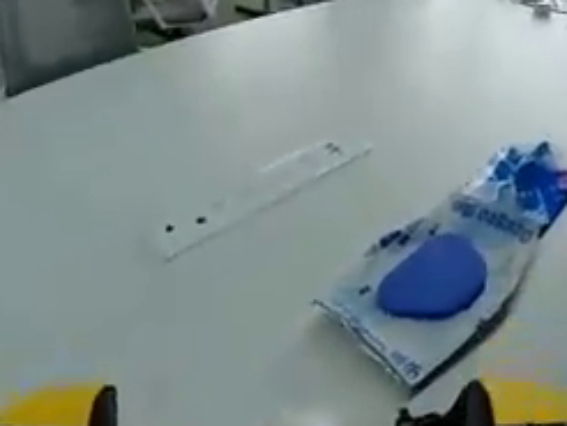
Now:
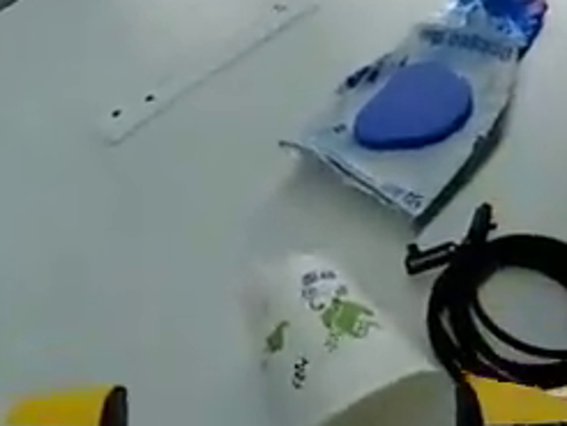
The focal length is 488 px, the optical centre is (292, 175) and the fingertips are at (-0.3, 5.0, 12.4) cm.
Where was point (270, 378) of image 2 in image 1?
out of view
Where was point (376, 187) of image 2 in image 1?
[385, 354]
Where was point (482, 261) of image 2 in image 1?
out of view
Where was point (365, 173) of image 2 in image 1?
[378, 339]
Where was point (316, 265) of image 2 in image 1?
[321, 424]
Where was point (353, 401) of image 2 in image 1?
out of view
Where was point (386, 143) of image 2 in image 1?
[401, 312]
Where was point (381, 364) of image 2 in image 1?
out of view
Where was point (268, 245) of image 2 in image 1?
[285, 392]
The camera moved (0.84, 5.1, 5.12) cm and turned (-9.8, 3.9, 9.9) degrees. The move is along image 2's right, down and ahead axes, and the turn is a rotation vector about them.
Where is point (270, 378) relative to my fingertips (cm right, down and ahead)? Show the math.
Same point in image 1: out of view, so can't triangulate
Depth by eye: about 18.8 cm
Right of the camera: about -0.9 cm
Down from the camera: about 8.3 cm
Offset = (right, down, depth) - fingertips = (-0.9, 8.3, 18.8) - (-0.3, 5.0, 12.4) = (-0.6, 3.3, 6.4) cm
Between the fingers? no
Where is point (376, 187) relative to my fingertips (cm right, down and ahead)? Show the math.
Same point in image 1: (385, 354)
Lens distortion: too large to triangulate
Depth by eye: about 29.5 cm
Right of the camera = (x - centre x) * depth / focal length = (376 - 292) * 29.5 / 488 = 5.1 cm
Down from the camera = (y - centre y) * depth / focal length = (187 - 175) * 29.5 / 488 = 0.7 cm
Offset = (right, down, depth) - fingertips = (5.1, 0.7, 29.5) - (-0.3, 5.0, 12.4) = (5.4, -4.3, 17.1) cm
Between the fingers? no
